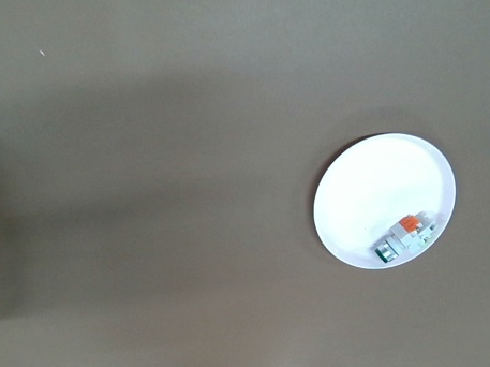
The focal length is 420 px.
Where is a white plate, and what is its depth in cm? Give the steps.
Location: (388, 177)
Opposite edges: (314, 201), (454, 201)
Span in pixels = 454 - 314 = 140 px
Real span ~ 18.5 cm
Depth = focal length * real span / span in pixels = 420 * 18.5 / 140 = 55.5 cm
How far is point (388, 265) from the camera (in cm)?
56.3
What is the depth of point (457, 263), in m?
0.593
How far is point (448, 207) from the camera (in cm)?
54.4
